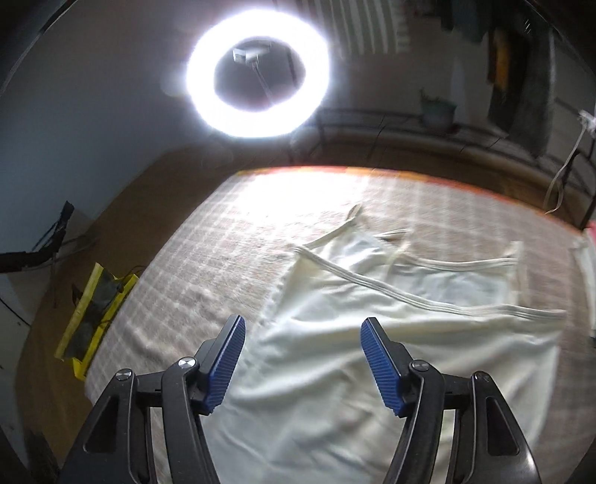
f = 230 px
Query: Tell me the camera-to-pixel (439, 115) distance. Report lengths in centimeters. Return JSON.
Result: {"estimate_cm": 60.5}
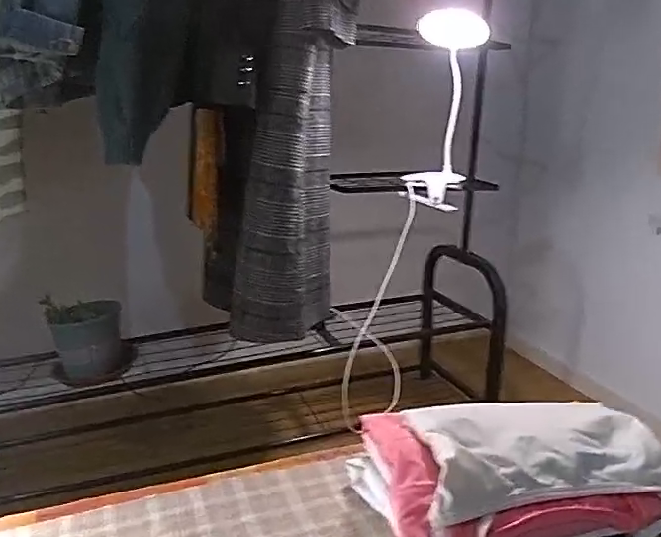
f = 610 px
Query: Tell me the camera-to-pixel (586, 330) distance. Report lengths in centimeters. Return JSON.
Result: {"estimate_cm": 147.7}
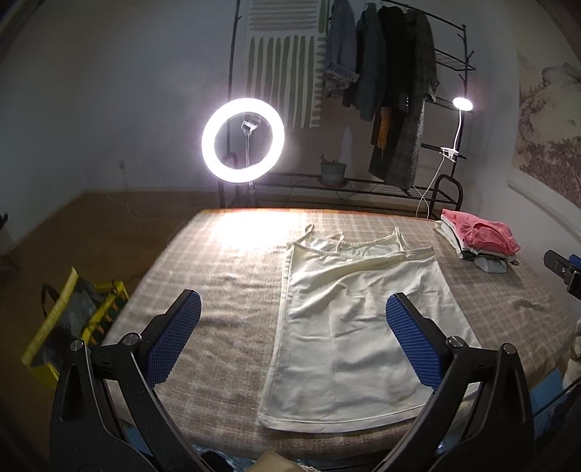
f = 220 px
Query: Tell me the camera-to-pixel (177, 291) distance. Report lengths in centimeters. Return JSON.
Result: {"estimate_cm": 39.0}
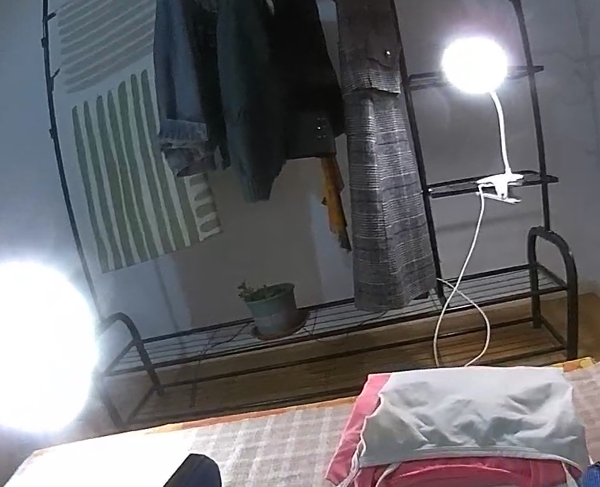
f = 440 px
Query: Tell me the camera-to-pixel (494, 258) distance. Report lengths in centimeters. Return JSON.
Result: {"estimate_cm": 151.2}
